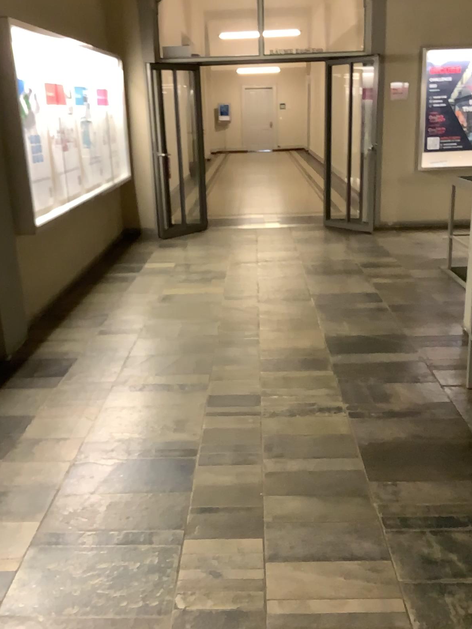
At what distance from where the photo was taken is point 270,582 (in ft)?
7.32

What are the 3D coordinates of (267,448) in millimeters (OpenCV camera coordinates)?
(152, 641, 3077)

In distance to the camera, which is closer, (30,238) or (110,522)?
(110,522)

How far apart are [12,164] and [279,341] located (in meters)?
2.16

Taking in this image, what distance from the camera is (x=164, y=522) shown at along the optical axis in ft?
8.40

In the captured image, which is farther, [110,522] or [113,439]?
[113,439]

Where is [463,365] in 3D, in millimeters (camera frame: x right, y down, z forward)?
(1307, 294, 3663)

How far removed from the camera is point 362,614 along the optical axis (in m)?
2.08

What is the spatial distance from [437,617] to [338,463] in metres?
0.93

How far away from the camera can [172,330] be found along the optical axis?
4.73 metres

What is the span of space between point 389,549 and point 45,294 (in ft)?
11.4

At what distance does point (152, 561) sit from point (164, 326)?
2.58 metres

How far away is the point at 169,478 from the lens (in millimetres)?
2864

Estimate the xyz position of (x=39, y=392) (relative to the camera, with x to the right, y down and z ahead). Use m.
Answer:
(-1.16, 0.46, 3.79)

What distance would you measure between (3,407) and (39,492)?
0.98m

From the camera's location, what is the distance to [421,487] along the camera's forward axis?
2728mm

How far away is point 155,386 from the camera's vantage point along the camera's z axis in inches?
150

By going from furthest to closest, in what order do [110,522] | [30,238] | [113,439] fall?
[30,238], [113,439], [110,522]

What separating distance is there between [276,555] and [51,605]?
79 centimetres

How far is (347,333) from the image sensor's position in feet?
14.9

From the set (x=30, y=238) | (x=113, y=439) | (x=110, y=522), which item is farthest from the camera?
(x=30, y=238)

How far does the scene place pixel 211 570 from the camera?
7.53 ft
